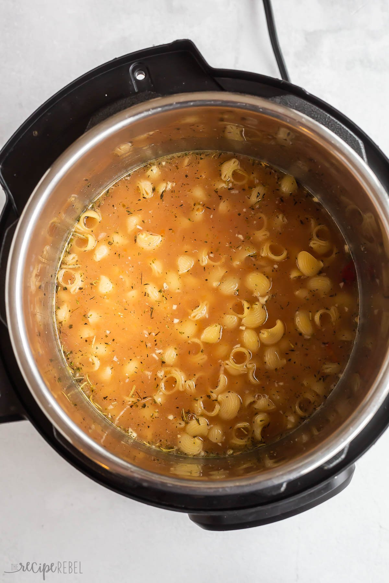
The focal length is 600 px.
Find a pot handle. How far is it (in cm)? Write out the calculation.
Location: (275, 507)
Opposite edges: (201, 527), (349, 482)
Size in the image = √((349 - 201)² + (527 - 482)²) = 155 px
Physical size ≈ 10.0 cm
Depth = focal length · physical size / size in the image = 600 · 10.0 / 155 = 38.7 cm
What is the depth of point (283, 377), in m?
0.432
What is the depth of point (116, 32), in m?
0.446
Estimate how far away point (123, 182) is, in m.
0.438
